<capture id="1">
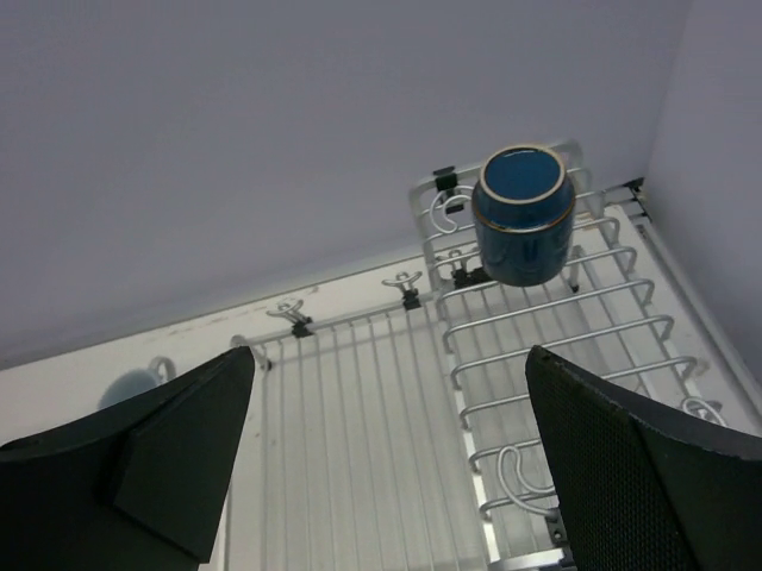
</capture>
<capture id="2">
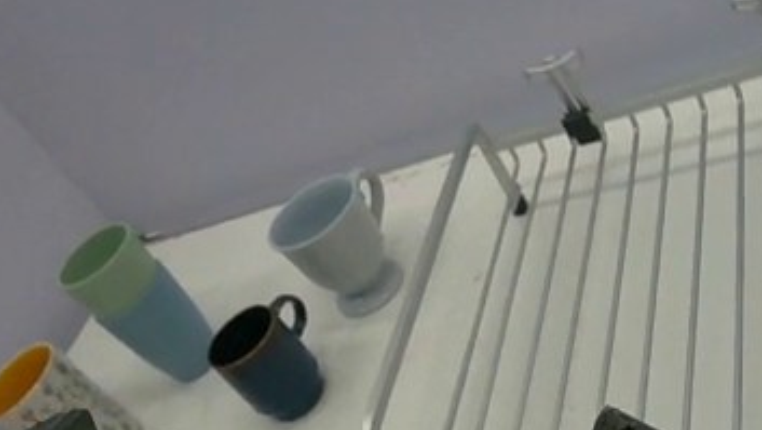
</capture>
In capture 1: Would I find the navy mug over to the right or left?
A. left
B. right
B.
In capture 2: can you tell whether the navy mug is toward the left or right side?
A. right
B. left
B.
